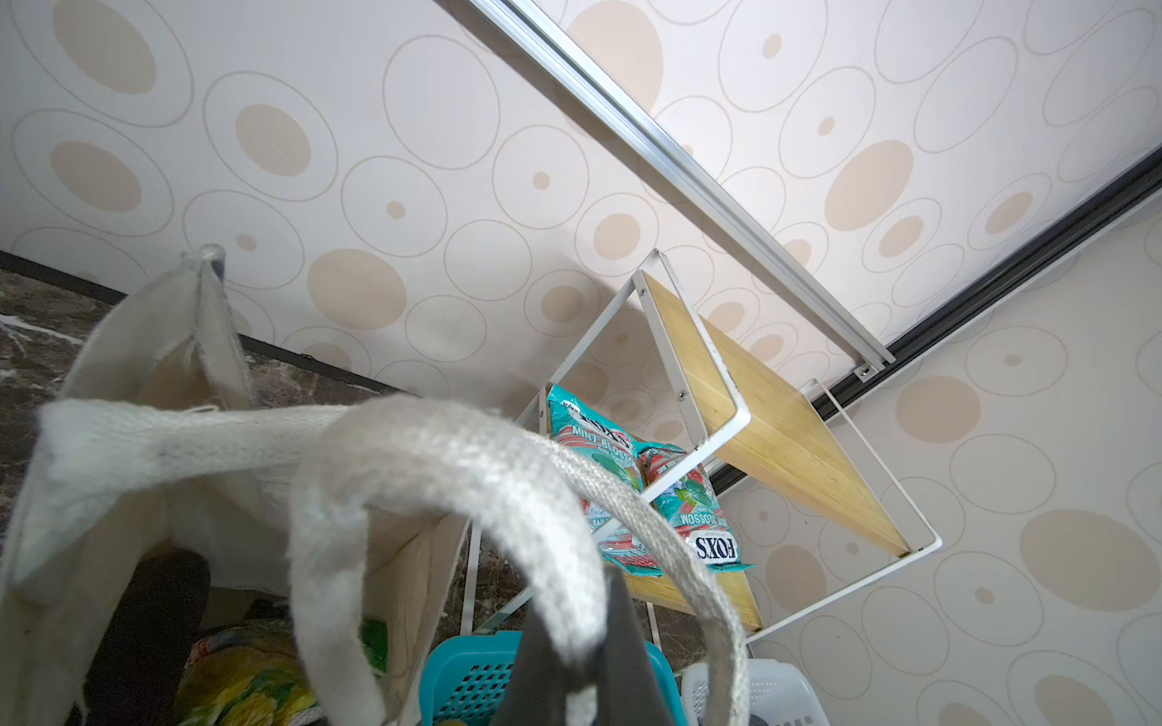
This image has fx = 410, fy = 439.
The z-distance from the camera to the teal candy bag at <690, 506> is 0.459 m.
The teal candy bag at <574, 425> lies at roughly 0.407 m from the camera.
